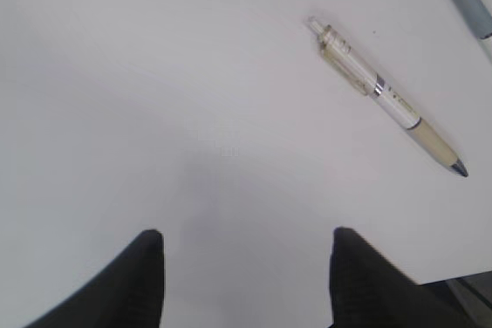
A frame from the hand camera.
To bring the tool in line with the blue pen @ x=479, y=19, nudge it right.
Pointing the fingers straight at the beige-grip pen @ x=338, y=51 calls for a shift of two inches to the right and one inch up.
In the gripper's forward direction, the gap from the tips to the beige-grip pen @ x=338, y=51 measures six inches.
The range from the camera to the blue pen @ x=479, y=19 is eleven inches.
